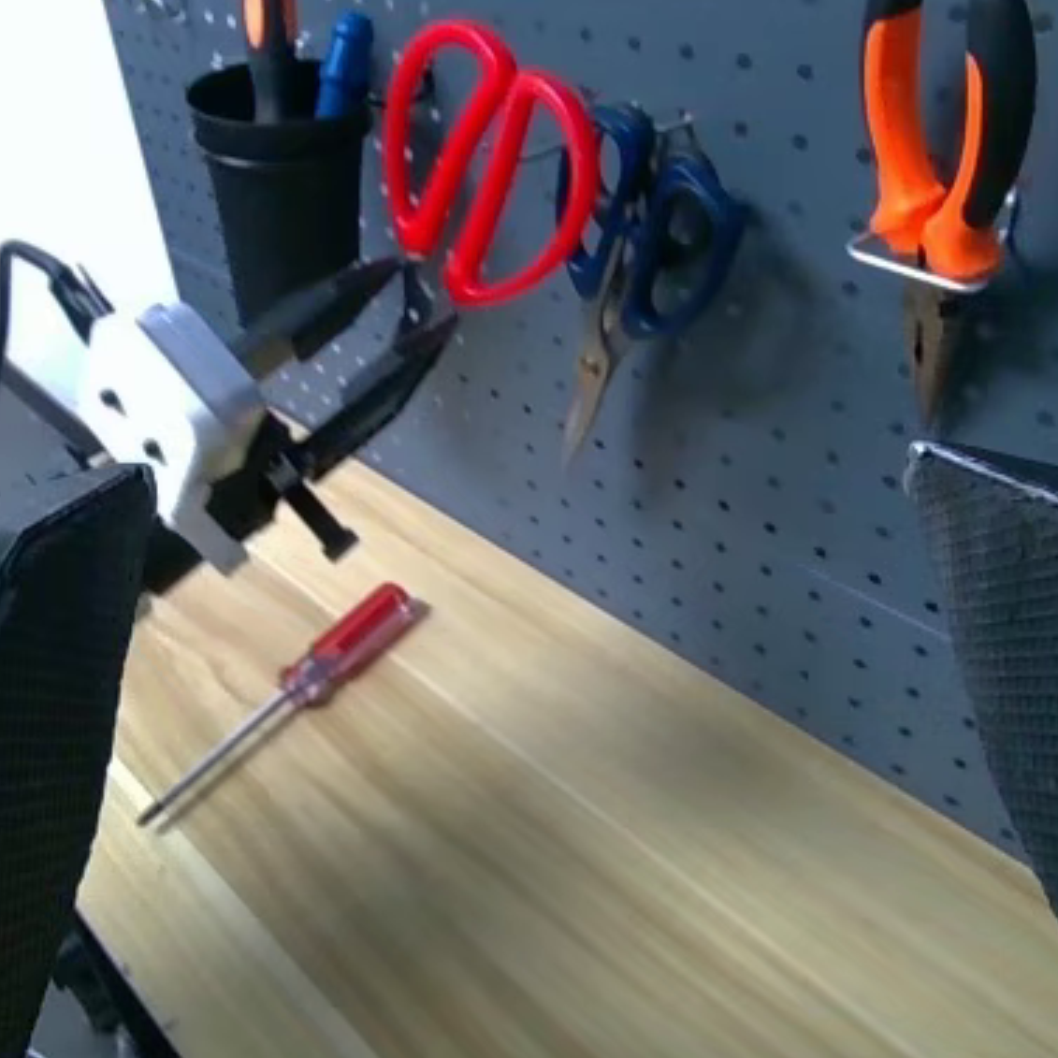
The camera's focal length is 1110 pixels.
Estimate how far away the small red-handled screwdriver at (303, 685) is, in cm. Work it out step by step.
Physical size ~ 17.3 cm
Edge pixels: (153, 819), (408, 594)
Apparent size = sqrt((408 - 153)**2 + (819 - 594)**2) = 340 px
Depth = focal length * physical size / apparent size = 1110 * 17.3 / 340 = 56.5 cm
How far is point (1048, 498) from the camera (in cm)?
8.1
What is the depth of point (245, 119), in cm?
50.5
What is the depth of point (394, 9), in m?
0.504
